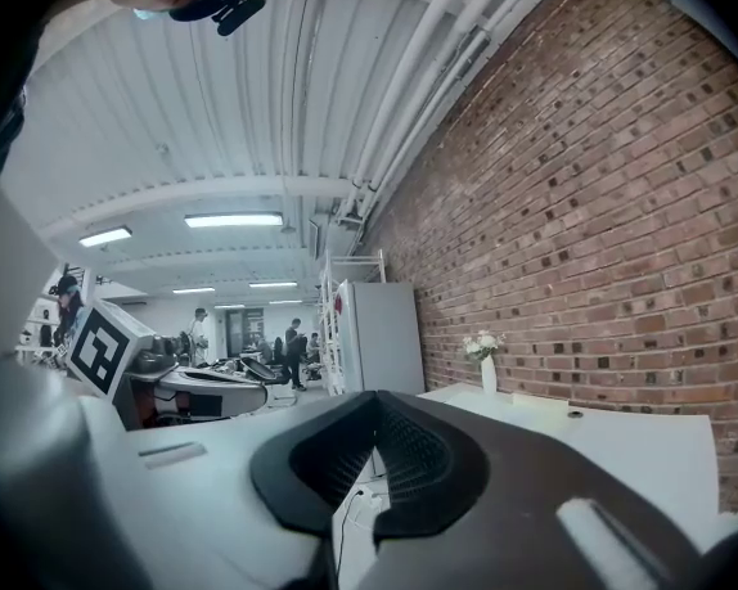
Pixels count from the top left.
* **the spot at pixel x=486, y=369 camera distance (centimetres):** 86
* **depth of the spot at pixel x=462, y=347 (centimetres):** 111
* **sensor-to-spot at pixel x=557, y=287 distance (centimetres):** 57
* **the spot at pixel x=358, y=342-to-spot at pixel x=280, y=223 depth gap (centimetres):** 82
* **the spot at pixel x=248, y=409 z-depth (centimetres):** 16
